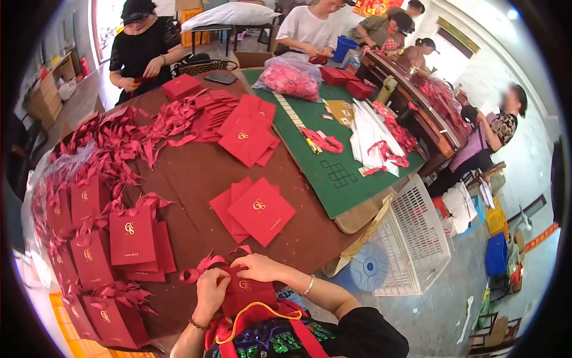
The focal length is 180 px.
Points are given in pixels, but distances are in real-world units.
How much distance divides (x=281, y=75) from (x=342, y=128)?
381mm

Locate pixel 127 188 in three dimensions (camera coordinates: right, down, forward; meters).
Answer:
(-0.509, 0.022, 0.424)

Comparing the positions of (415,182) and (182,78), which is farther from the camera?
(415,182)

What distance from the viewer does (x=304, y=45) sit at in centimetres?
100.0

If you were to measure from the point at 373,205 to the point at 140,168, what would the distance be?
33.09 inches

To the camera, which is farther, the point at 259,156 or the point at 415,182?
the point at 415,182

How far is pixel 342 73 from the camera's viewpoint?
1076mm

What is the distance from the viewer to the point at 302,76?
73.5 centimetres

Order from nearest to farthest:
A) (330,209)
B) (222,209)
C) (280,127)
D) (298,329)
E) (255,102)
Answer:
1. (298,329)
2. (222,209)
3. (330,209)
4. (255,102)
5. (280,127)

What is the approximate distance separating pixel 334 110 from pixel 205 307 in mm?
947

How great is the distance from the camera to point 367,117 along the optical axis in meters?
0.898

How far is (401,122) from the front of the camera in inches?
41.54

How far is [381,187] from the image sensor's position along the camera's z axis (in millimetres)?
683

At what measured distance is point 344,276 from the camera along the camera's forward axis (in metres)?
0.754

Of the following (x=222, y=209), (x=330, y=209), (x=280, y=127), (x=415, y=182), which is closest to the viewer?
(x=222, y=209)

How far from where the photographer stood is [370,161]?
723mm

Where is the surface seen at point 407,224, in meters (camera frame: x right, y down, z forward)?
(0.948, 0.336, 1.176)

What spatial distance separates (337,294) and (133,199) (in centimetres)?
62.8

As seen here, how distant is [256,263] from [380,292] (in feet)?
3.325

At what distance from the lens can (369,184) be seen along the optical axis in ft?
2.195

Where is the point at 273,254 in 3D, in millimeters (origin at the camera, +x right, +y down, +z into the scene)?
(-34, 193, 461)

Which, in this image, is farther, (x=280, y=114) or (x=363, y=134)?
(x=363, y=134)

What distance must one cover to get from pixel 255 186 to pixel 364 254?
25.61 inches
